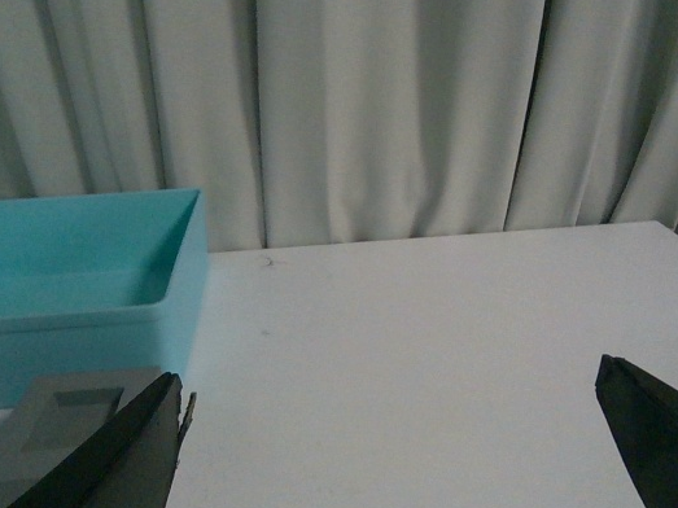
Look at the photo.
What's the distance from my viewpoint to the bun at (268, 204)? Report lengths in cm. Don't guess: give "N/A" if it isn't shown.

N/A

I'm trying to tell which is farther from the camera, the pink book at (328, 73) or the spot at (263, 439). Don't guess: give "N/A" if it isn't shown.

N/A

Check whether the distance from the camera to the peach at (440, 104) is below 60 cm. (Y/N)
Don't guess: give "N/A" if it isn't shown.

N/A

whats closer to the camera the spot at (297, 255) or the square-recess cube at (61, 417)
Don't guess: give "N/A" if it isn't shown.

The square-recess cube at (61, 417)

